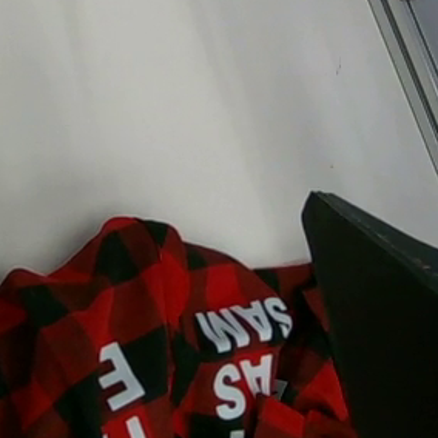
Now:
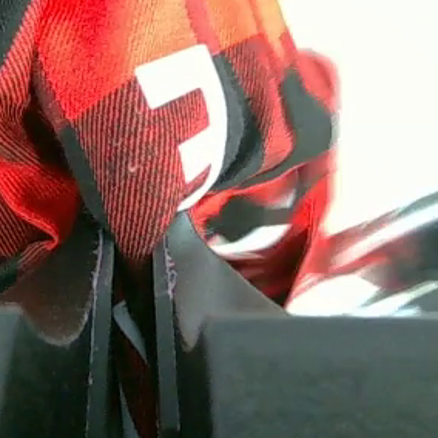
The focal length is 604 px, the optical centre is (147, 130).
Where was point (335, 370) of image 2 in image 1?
on the gripper
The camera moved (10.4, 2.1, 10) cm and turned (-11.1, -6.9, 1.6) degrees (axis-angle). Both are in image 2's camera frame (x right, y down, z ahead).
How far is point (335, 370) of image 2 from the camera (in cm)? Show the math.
Match in image 1: it moves with the camera, so can't triangulate
Depth ≈ 3.5 cm
